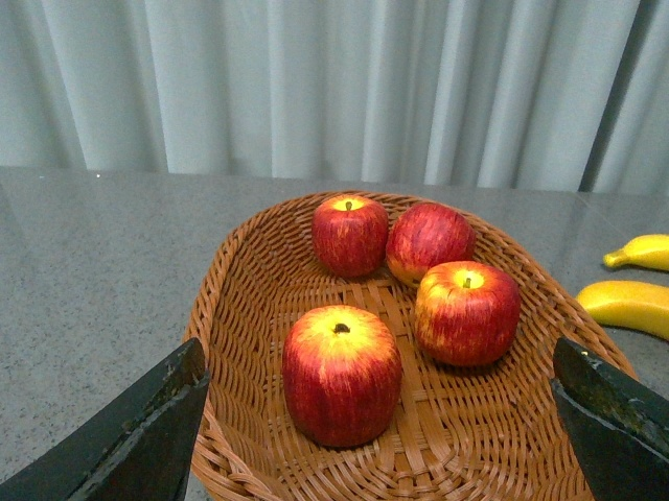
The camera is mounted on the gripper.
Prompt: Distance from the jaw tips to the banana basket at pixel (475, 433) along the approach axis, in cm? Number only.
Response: 8.2

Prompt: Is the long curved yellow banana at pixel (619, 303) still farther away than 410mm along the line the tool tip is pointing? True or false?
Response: False.

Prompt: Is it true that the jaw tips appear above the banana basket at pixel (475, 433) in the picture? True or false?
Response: True.

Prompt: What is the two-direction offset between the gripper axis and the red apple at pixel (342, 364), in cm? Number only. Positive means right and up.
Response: [-0.5, -8.3]

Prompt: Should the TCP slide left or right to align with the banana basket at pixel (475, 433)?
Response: right

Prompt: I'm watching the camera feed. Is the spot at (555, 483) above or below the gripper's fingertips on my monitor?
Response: Below.

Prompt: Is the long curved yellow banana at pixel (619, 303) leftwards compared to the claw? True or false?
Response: False.

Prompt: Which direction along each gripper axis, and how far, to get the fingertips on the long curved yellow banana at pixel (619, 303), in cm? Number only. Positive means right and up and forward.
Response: [22.8, -13.6, 20.0]

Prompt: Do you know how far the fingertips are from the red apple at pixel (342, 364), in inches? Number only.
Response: 4.5

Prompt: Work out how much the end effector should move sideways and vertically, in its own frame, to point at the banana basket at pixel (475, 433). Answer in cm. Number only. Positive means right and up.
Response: [7.4, -14.3]

